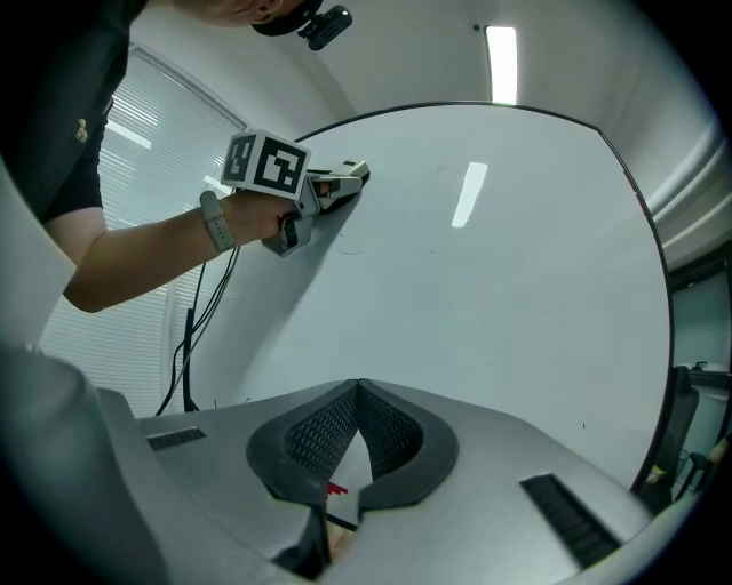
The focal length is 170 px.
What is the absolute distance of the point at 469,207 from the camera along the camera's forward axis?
206 mm

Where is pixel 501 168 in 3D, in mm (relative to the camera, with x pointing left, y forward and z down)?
(-212, 197, -189)

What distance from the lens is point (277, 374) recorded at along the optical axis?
10.35 inches

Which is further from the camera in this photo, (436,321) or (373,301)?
(373,301)

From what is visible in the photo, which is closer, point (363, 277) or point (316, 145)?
point (363, 277)

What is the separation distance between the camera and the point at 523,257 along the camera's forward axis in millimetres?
169

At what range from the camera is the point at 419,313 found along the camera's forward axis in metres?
0.204

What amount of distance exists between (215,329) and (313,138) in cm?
60.0

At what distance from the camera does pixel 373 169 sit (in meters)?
0.283

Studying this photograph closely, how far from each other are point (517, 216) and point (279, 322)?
404mm

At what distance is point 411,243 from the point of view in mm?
226

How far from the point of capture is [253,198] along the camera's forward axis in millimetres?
171

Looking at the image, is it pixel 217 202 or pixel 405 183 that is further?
pixel 405 183

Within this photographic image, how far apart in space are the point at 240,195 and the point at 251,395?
362mm

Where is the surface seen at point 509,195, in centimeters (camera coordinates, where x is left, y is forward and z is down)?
(-20.4, 18.7, -13.2)

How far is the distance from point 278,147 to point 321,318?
22.6 centimetres

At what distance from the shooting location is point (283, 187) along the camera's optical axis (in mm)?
169
